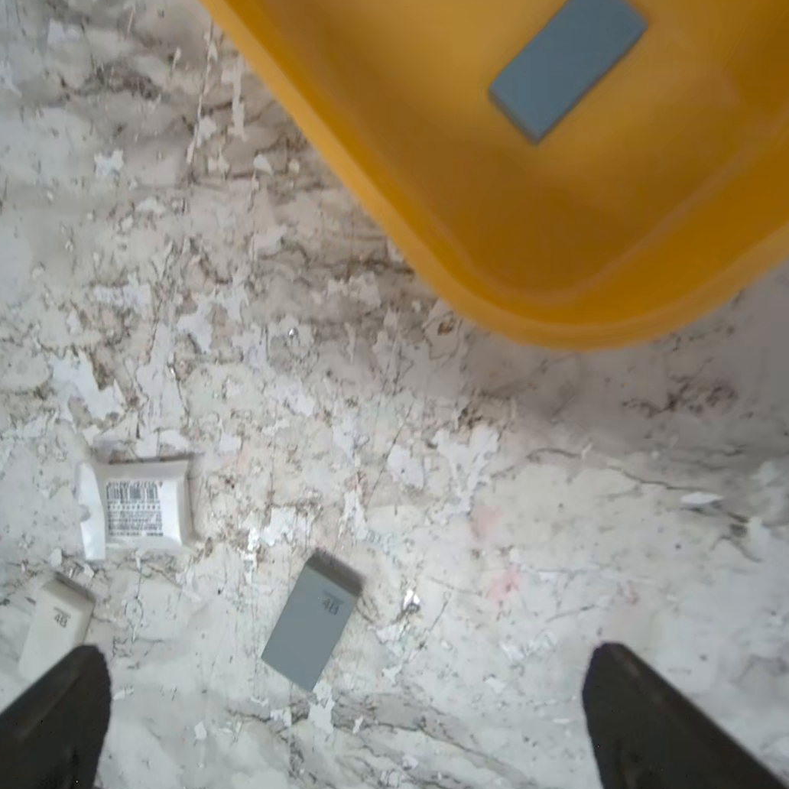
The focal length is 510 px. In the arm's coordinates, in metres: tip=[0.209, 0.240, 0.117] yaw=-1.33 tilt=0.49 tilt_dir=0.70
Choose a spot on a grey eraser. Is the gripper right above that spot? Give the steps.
Grey eraser: pixel (312, 621)
Spot straight below the gripper: (401, 513)
Error right in the picture ~ -0.034 m
Error up in the picture ~ -0.041 m
Picture right, in the arm's axes = (cos(yaw), sin(yaw)) = (cos(-1.33), sin(-1.33)) = (0.238, -0.971)
Picture up, in the arm's axes = (-sin(yaw), cos(yaw)) = (0.971, 0.238)
Move = error right * picture right + error up * picture up = -0.034 * (0.238, -0.971) + (-0.041) * (0.971, 0.238) = (-0.048, 0.023) m
Target = tip + move = (0.209, 0.240) + (-0.048, 0.023) = (0.161, 0.263) m
Distance to move = sqrt((-0.048)**2 + 0.023**2) = 0.053 m
Lined up (within 0.02 m)? 0.053 >= 0.02, so no
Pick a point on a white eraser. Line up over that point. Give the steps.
White eraser: pixel (57, 625)
Spot straight below the gripper: (401, 513)
Error right in the picture ~ -0.156 m
Error up in the picture ~ -0.057 m
Picture right, in the arm's axes = (cos(yaw), sin(yaw)) = (cos(-1.33), sin(-1.33)) = (0.238, -0.971)
Picture up, in the arm's axes = (-sin(yaw), cos(yaw)) = (0.971, 0.238)
Move = error right * picture right + error up * picture up = -0.156 * (0.238, -0.971) + (-0.057) * (0.971, 0.238) = (-0.092, 0.138) m
Target = tip + move = (0.209, 0.240) + (-0.092, 0.138) = (0.117, 0.378) m
Distance to move = sqrt((-0.092)**2 + 0.138**2) = 0.166 m
Lined up before moving (within 0.02 m)? 0.166 >= 0.02, so no
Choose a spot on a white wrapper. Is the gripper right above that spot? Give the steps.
White wrapper: pixel (136, 510)
Spot straight below the gripper: (401, 513)
Error right in the picture ~ -0.113 m
Error up in the picture ~ -0.004 m
Picture right, in the arm's axes = (cos(yaw), sin(yaw)) = (cos(-1.33), sin(-1.33)) = (0.238, -0.971)
Picture up, in the arm's axes = (-sin(yaw), cos(yaw)) = (0.971, 0.238)
Move = error right * picture right + error up * picture up = -0.113 * (0.238, -0.971) + (-0.004) * (0.971, 0.238) = (-0.031, 0.109) m
Target = tip + move = (0.209, 0.240) + (-0.031, 0.109) = (0.178, 0.349) m
Distance to move = sqrt((-0.031)**2 + 0.109**2) = 0.113 m
Lined up (within 0.02 m)? 0.113 >= 0.02, so no
